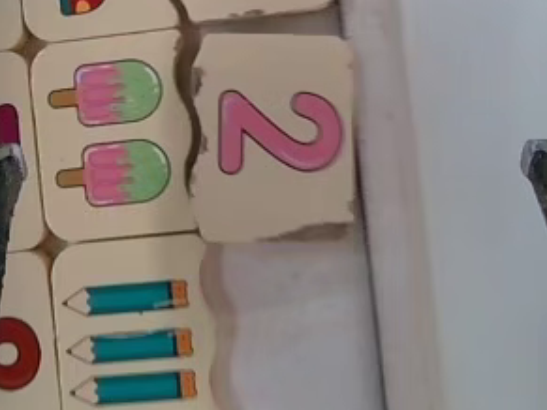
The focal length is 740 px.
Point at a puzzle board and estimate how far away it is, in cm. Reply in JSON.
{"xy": [288, 307], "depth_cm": 13.1}
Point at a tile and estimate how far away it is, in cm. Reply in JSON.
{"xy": [271, 175], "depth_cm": 12.9}
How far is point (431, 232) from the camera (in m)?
0.13
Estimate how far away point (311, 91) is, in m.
0.13
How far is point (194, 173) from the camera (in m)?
0.13
